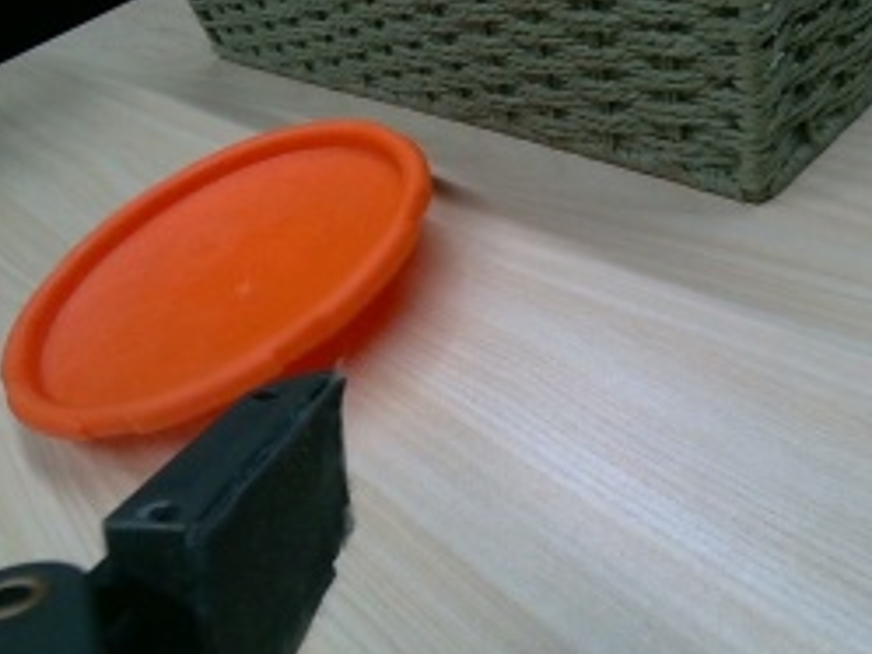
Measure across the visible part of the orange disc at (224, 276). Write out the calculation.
Physical span ~ 14.1 cm
Endpoints: (11, 400), (423, 161)
Span in pixels = sqrt((423 - 11)**2 + (400 - 161)**2) = 476 px
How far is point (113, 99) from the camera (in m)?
0.455
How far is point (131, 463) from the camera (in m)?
0.220
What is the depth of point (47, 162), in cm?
40.8
